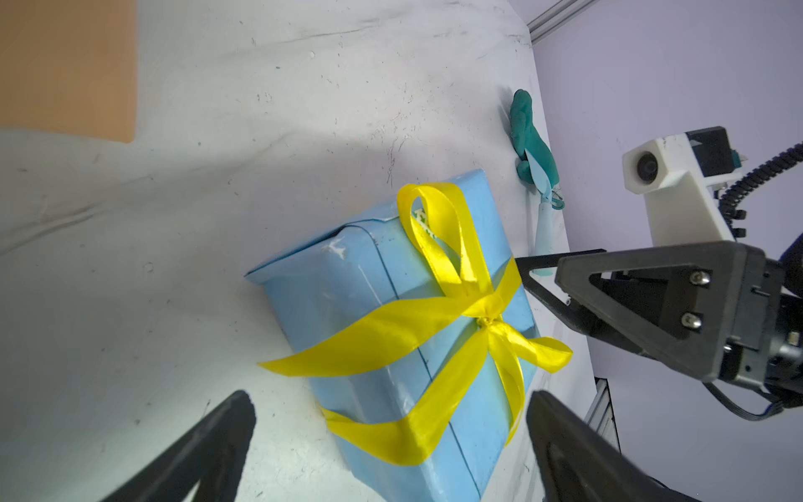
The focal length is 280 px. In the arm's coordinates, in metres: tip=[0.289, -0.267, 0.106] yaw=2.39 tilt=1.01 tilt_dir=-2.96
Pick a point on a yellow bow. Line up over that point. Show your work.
Yellow bow: pixel (486, 313)
Going straight down, the gripper lands at: (287, 379)
Error right in the image ≈ 0.066 m
Error up in the image ≈ 0.032 m
Image right, in the arm's axes = (cos(yaw), sin(yaw)) = (cos(2.39), sin(2.39)) = (-0.731, 0.683)
Image up, in the arm's axes = (-sin(yaw), cos(yaw)) = (-0.683, -0.731)
Move = error right × image right + error up × image up = 0.066 × (-0.731, 0.683) + 0.032 × (-0.683, -0.731) = (-0.070, 0.022) m
New position = tip + move = (0.289, -0.267) + (-0.070, 0.022) = (0.219, -0.245) m
Length of the move = √((-0.070)² + 0.022²) = 0.073 m
Already lined up (within 0.02 m)? 0.073 ≥ 0.02, so no
